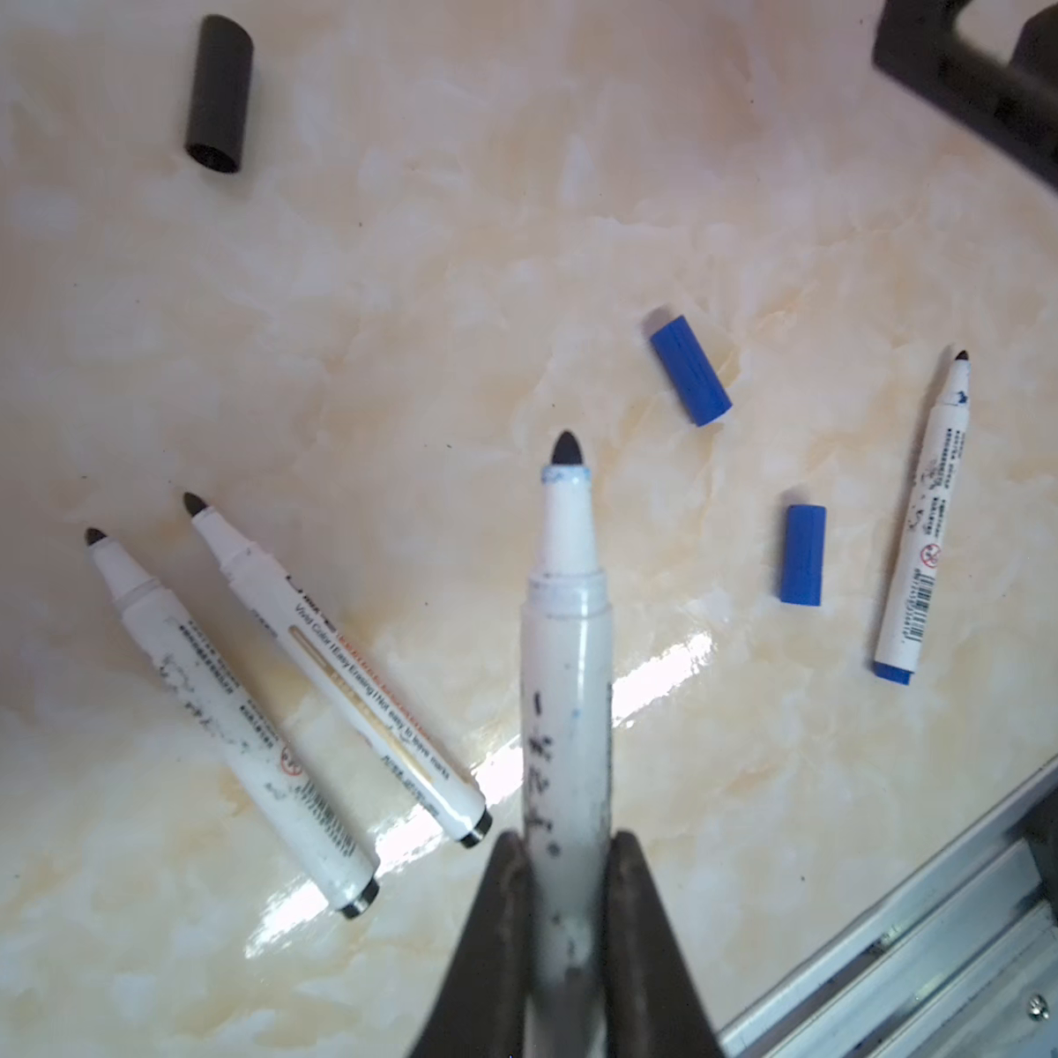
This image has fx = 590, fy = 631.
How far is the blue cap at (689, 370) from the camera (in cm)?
18.9
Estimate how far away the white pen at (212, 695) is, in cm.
15.7
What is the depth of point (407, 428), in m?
0.186
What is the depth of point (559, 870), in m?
0.080
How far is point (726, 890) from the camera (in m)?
0.218
